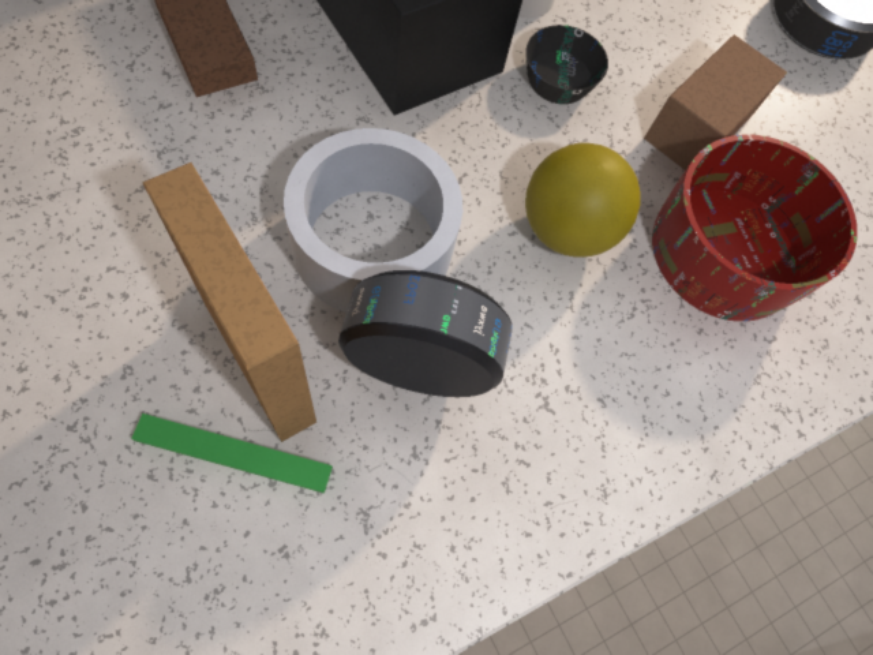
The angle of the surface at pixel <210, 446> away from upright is 90 degrees.
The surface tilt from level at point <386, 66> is 90 degrees.
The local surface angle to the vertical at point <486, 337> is 50 degrees.
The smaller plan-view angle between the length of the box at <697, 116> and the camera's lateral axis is 47 degrees.
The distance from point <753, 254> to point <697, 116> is 10 centimetres.
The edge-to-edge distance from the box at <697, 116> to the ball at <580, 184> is 6 centimetres.
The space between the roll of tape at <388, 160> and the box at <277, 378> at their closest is 3 centimetres.
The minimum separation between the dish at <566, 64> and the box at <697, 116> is 4 centimetres.
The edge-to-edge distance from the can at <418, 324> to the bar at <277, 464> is 5 centimetres.
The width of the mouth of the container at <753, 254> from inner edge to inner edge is 10 centimetres.
